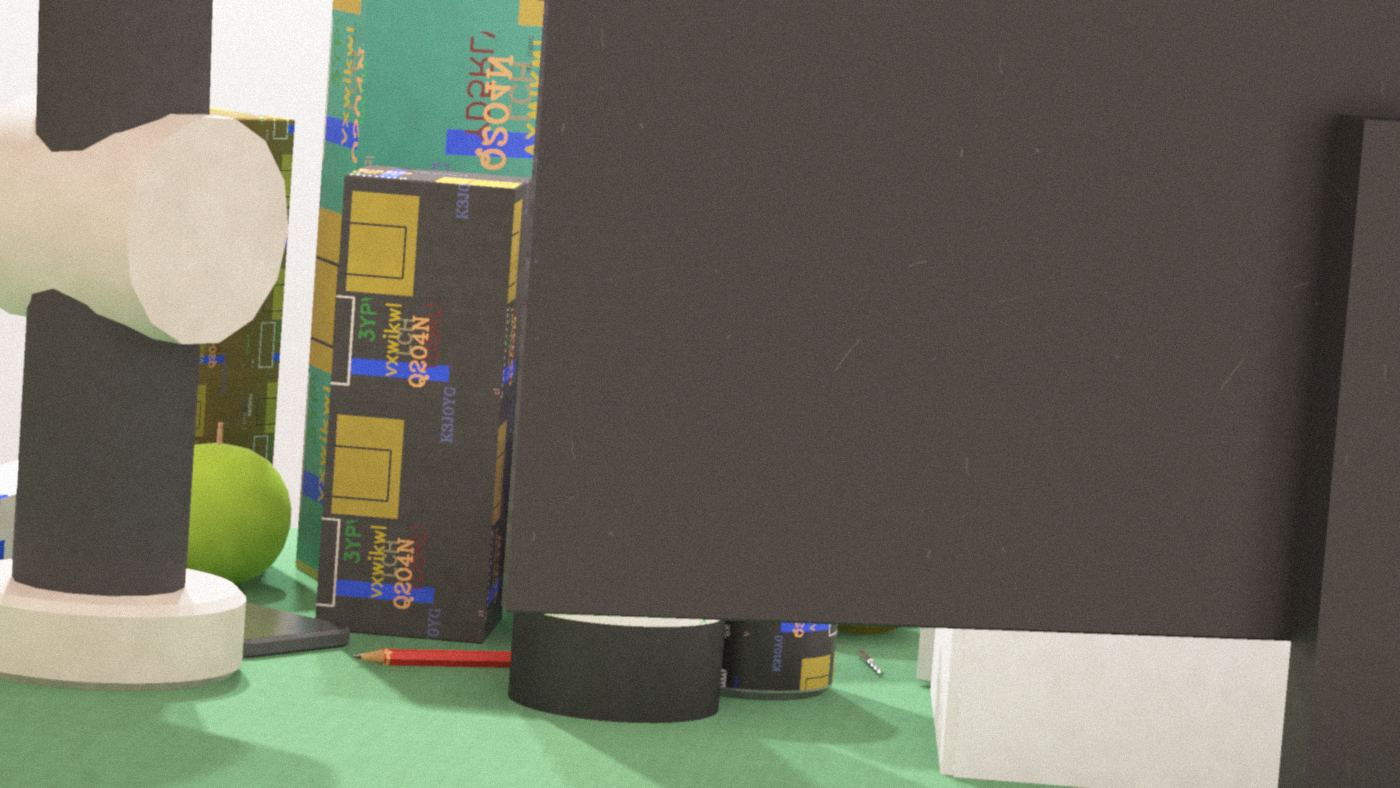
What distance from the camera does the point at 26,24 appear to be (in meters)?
2.689

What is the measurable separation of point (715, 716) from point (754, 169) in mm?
415

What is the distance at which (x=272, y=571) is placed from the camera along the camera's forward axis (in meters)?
2.190

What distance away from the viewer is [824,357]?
5.125ft

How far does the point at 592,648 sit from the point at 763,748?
0.276 feet

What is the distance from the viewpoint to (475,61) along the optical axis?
214.5 cm

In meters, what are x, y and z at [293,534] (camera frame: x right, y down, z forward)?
(-0.203, 0.070, 2.308)

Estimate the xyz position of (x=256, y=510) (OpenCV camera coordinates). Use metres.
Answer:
(-0.202, 0.053, 2.110)

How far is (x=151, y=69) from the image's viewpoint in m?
1.855

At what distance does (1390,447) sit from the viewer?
1.583 meters

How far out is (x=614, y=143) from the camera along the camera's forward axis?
60.49 inches

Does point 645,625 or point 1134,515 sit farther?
point 645,625

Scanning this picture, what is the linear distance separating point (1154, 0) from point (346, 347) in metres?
0.560

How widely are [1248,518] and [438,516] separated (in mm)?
524

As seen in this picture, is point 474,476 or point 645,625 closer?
point 645,625

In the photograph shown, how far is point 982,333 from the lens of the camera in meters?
1.573

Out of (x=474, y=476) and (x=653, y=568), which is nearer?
(x=653, y=568)
